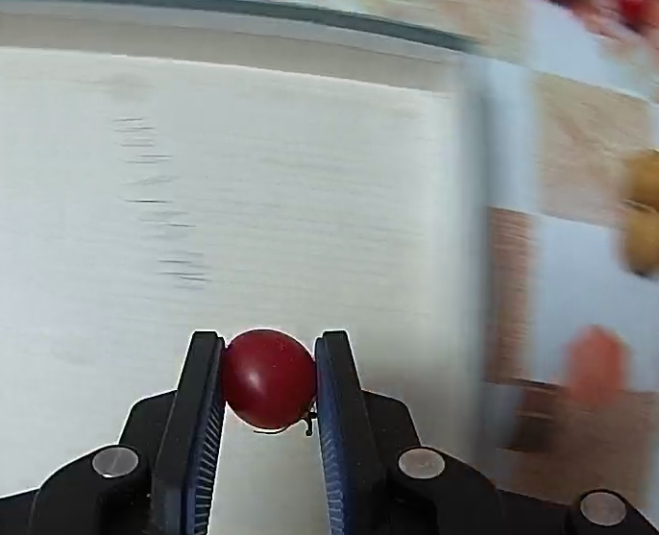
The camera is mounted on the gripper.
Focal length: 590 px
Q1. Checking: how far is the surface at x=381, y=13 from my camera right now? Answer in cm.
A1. Approximately 22.4 centimetres.

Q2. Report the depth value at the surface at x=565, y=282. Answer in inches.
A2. Its depth is about 8.5 inches.

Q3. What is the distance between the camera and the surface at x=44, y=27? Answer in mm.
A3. Close to 186 millimetres.

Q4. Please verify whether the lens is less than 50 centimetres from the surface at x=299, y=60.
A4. yes

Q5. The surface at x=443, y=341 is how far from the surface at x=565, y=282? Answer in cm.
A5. Around 5.7 centimetres.

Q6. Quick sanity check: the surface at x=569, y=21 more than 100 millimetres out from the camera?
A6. yes

